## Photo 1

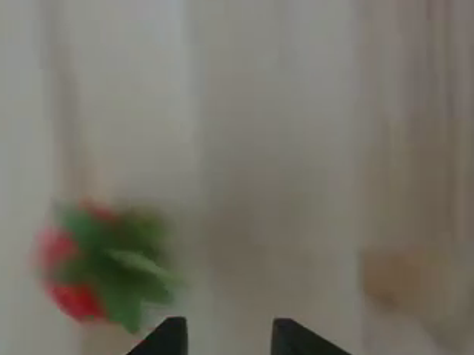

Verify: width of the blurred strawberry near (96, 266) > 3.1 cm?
yes
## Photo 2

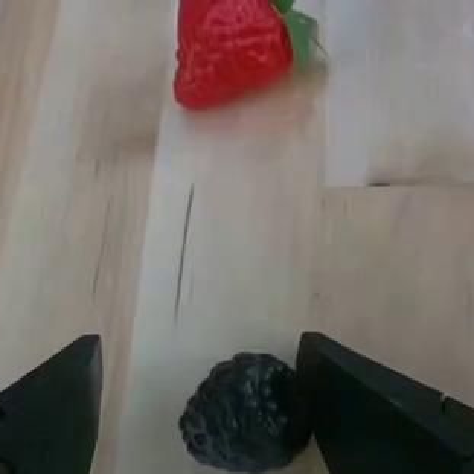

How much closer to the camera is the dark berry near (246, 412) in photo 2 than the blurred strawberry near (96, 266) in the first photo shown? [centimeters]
9.4 cm
